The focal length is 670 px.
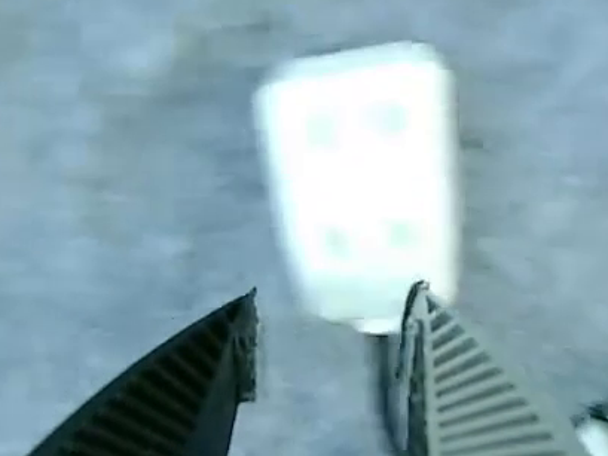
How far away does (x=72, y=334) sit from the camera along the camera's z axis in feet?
0.504

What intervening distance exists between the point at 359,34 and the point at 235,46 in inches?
0.93

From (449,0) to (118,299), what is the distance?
0.308ft

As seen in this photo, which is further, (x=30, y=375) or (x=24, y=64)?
(x=30, y=375)

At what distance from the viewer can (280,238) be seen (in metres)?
0.150

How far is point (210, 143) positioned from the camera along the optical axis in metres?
0.134

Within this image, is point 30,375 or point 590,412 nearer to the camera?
point 30,375

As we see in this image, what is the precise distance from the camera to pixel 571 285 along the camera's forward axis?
177 millimetres

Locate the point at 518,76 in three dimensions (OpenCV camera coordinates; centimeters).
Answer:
(4.4, -3.1, 13.9)

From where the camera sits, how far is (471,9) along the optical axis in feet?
0.424

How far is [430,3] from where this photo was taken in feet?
0.416

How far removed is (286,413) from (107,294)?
0.205 feet

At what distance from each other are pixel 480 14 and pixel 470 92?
1.6cm

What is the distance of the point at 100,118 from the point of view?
126 millimetres

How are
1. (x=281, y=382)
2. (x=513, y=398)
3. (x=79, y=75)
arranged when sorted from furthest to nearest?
(x=281, y=382) > (x=79, y=75) > (x=513, y=398)

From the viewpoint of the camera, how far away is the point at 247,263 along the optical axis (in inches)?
5.99

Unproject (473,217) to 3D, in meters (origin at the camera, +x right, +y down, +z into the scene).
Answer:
(0.040, -0.002, 0.157)
